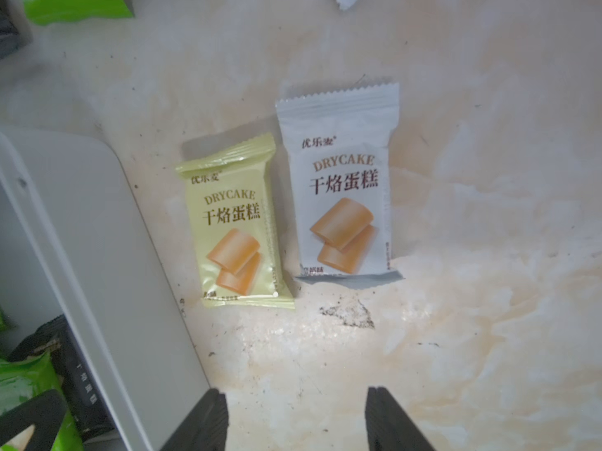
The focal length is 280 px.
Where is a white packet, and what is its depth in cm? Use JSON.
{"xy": [337, 128], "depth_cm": 12.4}
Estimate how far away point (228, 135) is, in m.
0.145
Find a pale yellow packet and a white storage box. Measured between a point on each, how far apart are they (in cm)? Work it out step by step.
Pale yellow packet: at (227, 182), depth ≈ 13.7 cm
White storage box: at (29, 193), depth ≈ 11.3 cm
Offset in the image plane ≈ 7.5 cm
Depth offset = 13.7 - 11.3 = 2.4 cm
Distance = sqrt(offset in the image plane^2 + depth offset^2) = sqrt(7.5^2 + 2.4^2) = 7.9 cm
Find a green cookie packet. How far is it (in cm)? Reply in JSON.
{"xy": [10, 383], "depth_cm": 16.7}
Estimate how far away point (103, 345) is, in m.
0.125
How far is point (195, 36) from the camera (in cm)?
13.8
